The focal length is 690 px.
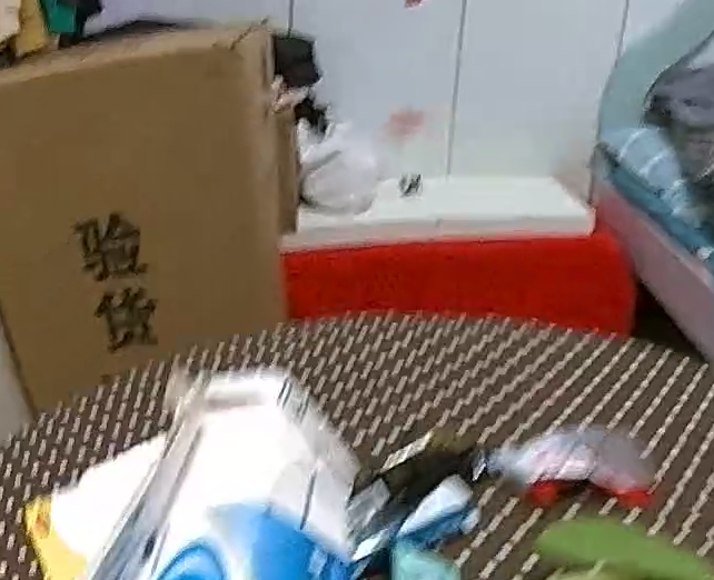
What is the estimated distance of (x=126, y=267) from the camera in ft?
3.33

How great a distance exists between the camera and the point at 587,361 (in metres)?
0.38

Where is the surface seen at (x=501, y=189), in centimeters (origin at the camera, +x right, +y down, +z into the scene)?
(34.0, -24.9, 163.1)

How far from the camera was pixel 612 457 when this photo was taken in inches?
10.99

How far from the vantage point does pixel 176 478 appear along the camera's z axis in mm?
230

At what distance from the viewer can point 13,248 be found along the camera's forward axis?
0.98 metres

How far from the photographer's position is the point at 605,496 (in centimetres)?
28.0

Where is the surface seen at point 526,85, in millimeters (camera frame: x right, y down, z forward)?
(398, -527, 1639)

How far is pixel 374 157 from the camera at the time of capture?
5.175ft

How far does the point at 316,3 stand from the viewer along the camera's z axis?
153.2 cm

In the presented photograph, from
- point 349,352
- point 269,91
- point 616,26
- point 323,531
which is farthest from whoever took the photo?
point 616,26

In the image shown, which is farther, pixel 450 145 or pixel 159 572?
pixel 450 145

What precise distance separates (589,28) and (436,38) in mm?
383

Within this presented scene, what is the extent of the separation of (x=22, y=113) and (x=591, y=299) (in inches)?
48.20

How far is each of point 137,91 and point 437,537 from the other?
80.9cm

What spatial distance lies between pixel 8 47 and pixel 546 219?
1.17 meters

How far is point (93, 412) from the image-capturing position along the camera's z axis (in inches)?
14.54

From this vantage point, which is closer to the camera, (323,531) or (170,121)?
(323,531)

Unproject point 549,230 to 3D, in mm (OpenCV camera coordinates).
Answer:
(419, -137, 1467)

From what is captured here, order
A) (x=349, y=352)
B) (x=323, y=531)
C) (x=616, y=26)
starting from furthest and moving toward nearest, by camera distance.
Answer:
(x=616, y=26), (x=349, y=352), (x=323, y=531)

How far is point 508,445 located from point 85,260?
2.799 ft

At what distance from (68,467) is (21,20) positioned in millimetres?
1015
